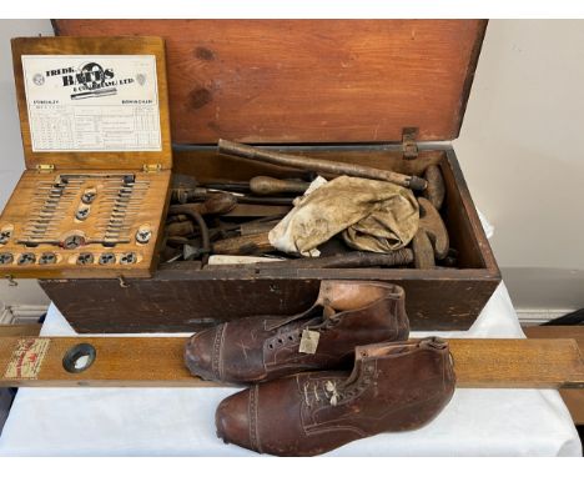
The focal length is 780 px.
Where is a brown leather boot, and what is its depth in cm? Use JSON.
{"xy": [342, 401], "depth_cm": 101.4}
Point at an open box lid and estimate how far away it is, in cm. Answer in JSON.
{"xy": [308, 76], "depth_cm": 119.2}
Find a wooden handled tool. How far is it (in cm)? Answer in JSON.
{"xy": [320, 164], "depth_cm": 123.0}
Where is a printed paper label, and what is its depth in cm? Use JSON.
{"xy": [92, 103], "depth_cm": 115.5}
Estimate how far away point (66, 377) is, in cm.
109.6
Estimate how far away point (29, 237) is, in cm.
108.0
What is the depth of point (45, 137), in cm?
116.5
